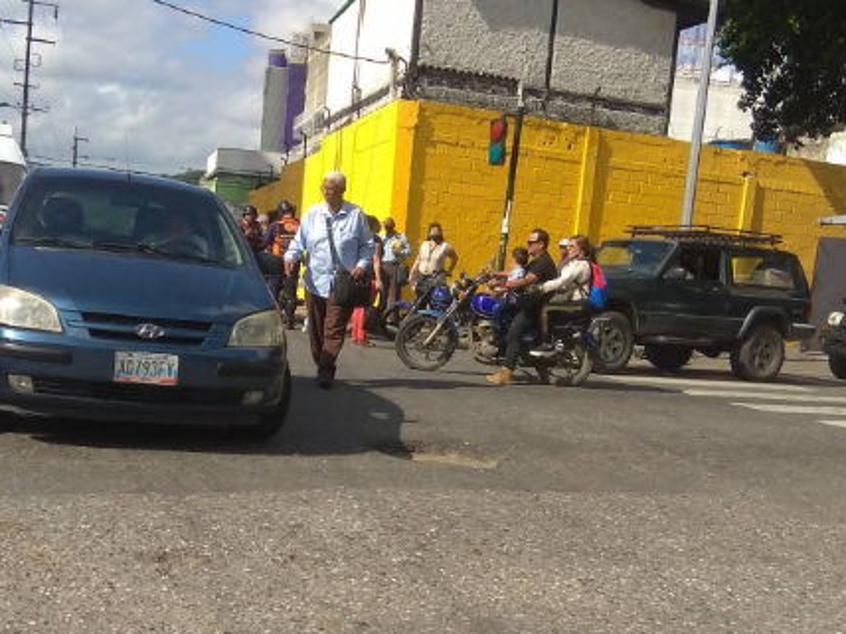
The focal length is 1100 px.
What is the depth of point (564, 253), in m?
11.195
